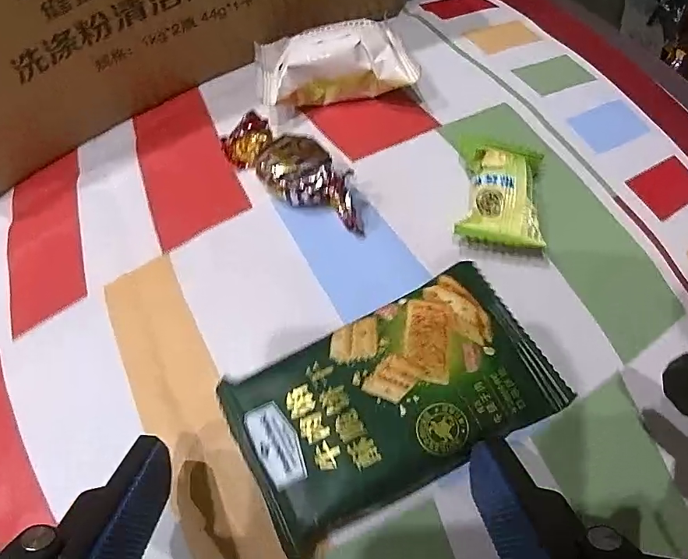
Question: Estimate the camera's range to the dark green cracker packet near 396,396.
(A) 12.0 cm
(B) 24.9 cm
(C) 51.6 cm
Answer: A

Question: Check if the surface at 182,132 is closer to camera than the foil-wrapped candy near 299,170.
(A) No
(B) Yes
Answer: A

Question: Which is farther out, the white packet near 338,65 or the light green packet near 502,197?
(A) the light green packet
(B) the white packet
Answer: B

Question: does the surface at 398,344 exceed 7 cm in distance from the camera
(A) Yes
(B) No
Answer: A

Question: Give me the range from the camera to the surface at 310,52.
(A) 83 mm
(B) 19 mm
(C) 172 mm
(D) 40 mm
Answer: C

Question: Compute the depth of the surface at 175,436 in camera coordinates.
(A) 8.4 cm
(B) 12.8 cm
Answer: B

